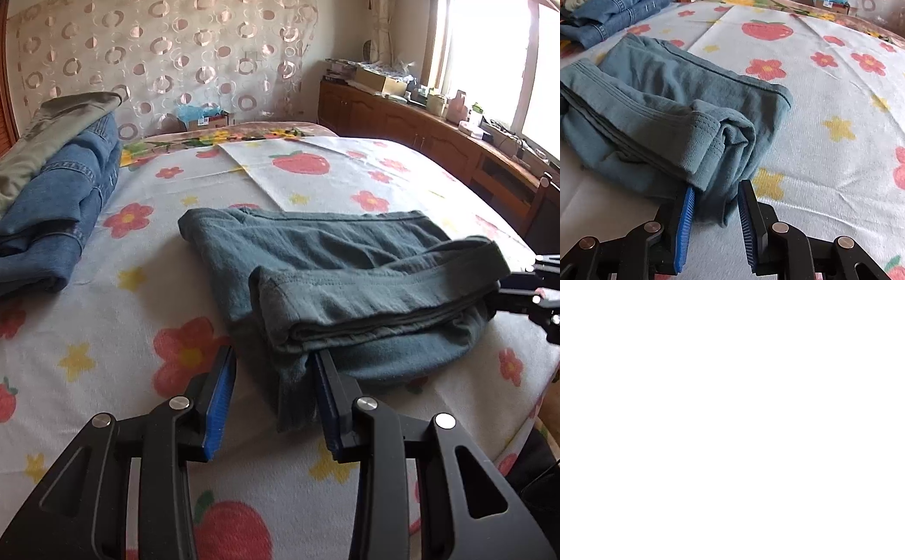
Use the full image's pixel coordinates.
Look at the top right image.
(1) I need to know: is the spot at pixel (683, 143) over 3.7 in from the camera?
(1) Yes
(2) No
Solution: (1)
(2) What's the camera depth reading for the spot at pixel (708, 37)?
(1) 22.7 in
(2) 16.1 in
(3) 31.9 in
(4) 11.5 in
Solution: (4)
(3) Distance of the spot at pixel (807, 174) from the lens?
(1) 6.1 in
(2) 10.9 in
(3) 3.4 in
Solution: (1)
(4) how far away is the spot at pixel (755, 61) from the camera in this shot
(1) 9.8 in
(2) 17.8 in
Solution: (1)
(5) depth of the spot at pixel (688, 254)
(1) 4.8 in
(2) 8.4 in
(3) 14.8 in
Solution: (1)
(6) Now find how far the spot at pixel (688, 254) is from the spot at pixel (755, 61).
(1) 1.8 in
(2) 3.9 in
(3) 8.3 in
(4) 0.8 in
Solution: (3)
